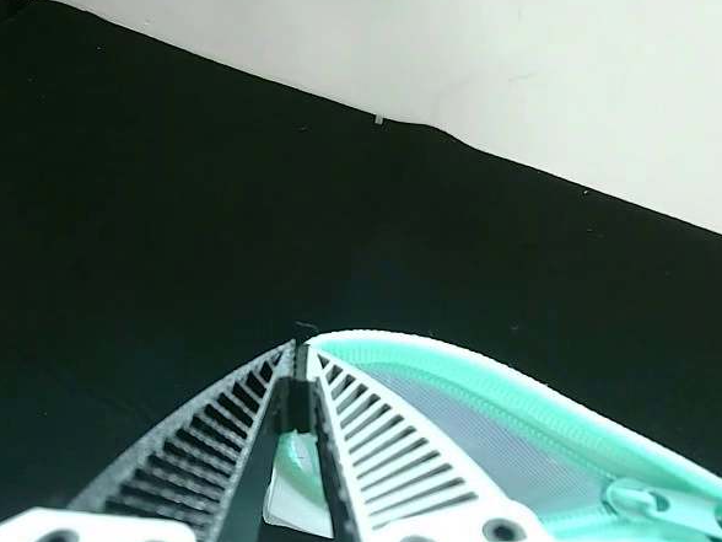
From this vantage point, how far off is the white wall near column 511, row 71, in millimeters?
418 mm

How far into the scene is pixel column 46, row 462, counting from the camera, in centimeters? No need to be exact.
31 cm

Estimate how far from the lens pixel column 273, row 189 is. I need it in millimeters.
431 mm

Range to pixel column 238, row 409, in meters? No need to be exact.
0.11 m

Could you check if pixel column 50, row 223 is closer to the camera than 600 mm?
yes

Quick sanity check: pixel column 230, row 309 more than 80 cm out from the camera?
no

